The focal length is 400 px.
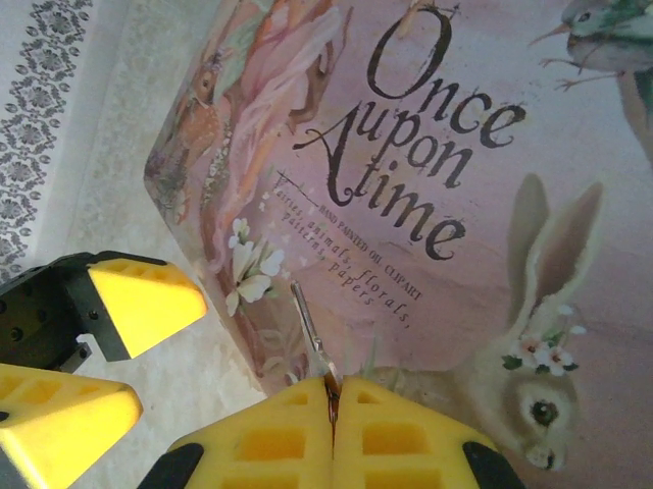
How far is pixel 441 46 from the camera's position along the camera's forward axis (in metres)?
0.105

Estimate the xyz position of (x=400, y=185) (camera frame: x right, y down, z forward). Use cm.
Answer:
(1.9, -1.7, 10.6)

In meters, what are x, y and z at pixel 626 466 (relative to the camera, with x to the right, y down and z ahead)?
(0.048, 0.035, 0.064)

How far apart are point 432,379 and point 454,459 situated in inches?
1.22

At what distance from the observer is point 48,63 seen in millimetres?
615

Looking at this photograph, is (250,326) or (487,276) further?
(250,326)

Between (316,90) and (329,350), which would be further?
(316,90)

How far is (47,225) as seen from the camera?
649mm

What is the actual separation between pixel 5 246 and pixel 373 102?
2.348ft

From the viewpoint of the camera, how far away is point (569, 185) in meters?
0.078

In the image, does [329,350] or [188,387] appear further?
[188,387]

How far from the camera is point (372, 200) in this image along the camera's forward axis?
0.366ft

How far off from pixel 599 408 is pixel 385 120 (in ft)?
0.276

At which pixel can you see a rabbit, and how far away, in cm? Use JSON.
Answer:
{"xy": [541, 398], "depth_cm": 7.4}

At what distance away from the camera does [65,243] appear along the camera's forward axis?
67.1 cm

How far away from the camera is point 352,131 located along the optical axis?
12.2 cm

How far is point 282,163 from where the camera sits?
14.3 centimetres

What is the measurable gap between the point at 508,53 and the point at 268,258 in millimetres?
91
